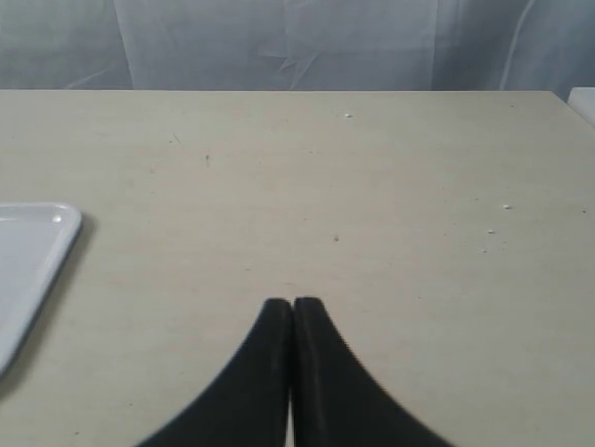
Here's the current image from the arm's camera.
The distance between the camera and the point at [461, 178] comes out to 505 mm.
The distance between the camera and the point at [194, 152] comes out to 543 mm.
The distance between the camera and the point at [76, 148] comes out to 548 mm.
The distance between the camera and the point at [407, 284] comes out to 382 mm.
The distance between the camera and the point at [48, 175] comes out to 503 mm.
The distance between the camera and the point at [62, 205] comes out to 444 mm.
